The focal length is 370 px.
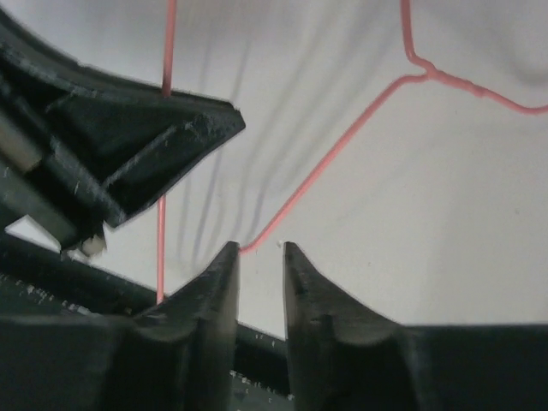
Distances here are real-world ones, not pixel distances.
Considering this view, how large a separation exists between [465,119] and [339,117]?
77 mm

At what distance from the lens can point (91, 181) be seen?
0.158 meters

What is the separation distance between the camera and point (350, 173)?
0.251 metres

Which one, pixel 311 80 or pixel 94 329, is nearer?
pixel 94 329

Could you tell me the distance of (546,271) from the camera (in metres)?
0.233

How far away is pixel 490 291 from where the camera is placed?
0.242 metres

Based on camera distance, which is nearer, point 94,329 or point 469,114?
point 94,329

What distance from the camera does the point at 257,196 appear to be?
0.267 metres

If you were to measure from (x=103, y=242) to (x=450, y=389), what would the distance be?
0.517 ft

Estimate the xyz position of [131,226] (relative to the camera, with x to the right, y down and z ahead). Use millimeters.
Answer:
(-114, 17, 292)

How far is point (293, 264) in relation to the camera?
0.378 feet

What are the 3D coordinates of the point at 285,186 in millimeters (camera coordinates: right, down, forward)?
(8, -14, 261)

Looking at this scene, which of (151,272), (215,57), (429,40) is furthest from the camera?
(151,272)

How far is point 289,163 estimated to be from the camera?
0.258 metres

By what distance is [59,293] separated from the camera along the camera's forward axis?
1.038 feet

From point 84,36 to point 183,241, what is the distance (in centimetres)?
17.6

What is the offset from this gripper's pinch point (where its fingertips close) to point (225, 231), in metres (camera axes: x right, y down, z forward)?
(-0.031, 0.003, 0.126)

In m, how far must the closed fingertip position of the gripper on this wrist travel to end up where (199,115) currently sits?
0.078

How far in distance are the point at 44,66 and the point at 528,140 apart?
0.842 feet

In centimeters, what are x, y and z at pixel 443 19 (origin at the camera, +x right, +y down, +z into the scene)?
(10.4, -11.4, 22.7)

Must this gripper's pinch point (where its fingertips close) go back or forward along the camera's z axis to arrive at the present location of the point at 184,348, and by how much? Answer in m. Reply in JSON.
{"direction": "back", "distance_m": 0.099}

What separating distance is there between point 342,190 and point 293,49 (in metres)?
0.101

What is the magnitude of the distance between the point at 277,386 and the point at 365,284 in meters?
0.107

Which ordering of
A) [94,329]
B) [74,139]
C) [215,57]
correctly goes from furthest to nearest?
[215,57] > [74,139] > [94,329]

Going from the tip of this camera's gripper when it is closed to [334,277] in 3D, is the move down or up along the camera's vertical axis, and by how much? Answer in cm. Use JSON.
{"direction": "down", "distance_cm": 3.4}

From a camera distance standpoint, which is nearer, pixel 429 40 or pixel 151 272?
pixel 429 40

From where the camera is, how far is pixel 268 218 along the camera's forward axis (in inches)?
10.51
